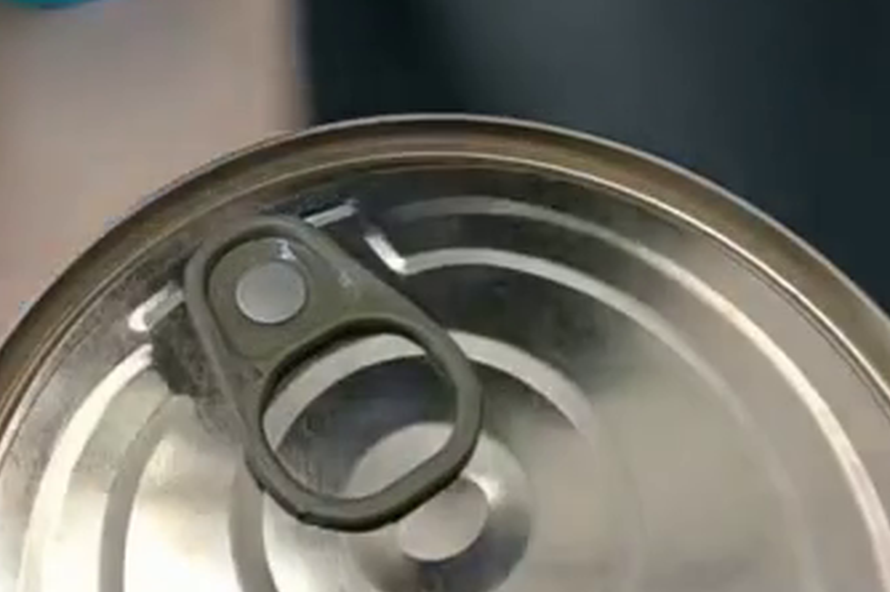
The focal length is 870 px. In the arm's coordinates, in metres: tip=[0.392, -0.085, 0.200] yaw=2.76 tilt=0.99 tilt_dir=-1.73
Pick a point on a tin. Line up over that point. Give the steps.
Tin: pixel (472, 446)
Spot straight below the gripper: (425, 406)
Gap right in the picture ≈ 0.011 m
Gap up in the picture ≈ -0.018 m
Picture right, in the arm's axes = (cos(yaw), sin(yaw)) = (cos(2.76), sin(2.76)) = (-0.928, 0.372)
Picture up, in the arm's axes = (-sin(yaw), cos(yaw)) = (-0.372, -0.928)
Move = gap right × picture right + gap up × picture up = 0.011 × (-0.928, 0.372) + (-0.018) × (-0.372, -0.928) = (-0.004, 0.021) m
Target = tip + move = (0.392, -0.085) + (-0.004, 0.021) = (0.388, -0.064) m
Distance to move = √((-0.004)² + 0.021²) = 0.021 m
Already lined up (within 0.02 m)? 0.021 ≥ 0.02, so no
